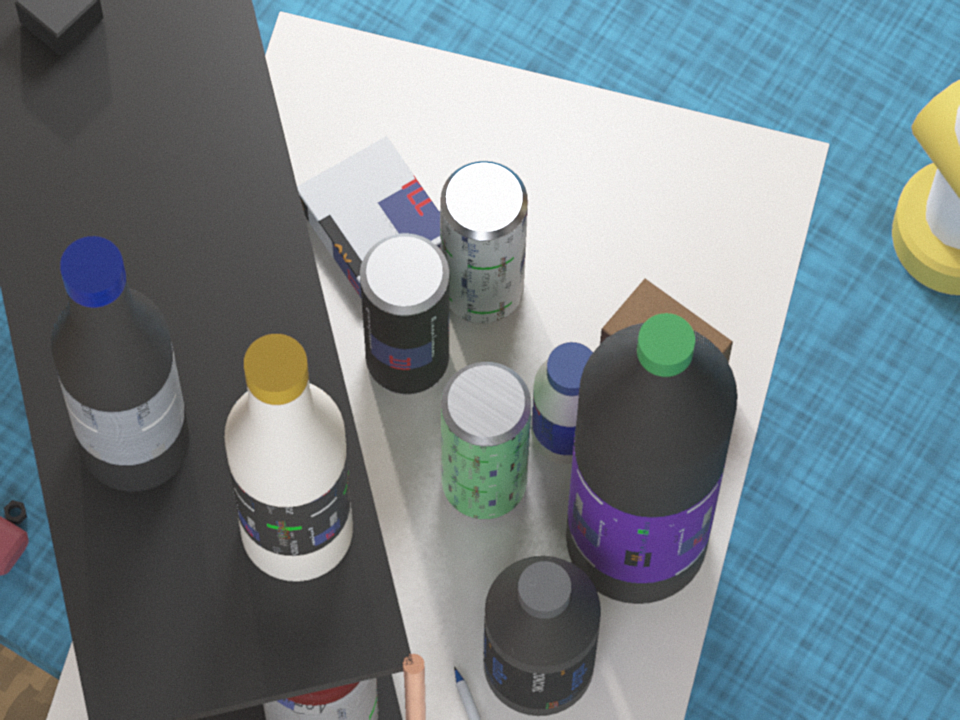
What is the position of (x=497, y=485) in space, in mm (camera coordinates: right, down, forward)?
(11, 75, 1988)

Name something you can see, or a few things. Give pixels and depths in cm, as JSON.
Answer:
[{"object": "bottle", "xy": [649, 458], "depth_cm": 180.5}]

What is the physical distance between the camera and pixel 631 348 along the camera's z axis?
178.6cm

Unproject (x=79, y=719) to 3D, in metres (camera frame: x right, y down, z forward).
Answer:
(-0.241, 0.217, 1.994)

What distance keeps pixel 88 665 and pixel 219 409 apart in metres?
0.160

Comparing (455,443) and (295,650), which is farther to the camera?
(455,443)

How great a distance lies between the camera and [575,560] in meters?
2.019

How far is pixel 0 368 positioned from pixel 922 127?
593mm

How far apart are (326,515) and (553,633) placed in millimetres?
245

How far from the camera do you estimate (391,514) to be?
204.6cm

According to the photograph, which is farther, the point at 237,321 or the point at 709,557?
the point at 709,557

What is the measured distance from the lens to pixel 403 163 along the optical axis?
6.922 feet

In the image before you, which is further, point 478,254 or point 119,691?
point 478,254

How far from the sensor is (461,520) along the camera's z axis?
2.044m

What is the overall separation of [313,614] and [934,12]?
0.681 meters

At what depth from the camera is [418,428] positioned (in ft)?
6.784

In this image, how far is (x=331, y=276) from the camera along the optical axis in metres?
2.108

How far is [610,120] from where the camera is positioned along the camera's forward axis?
2.152m
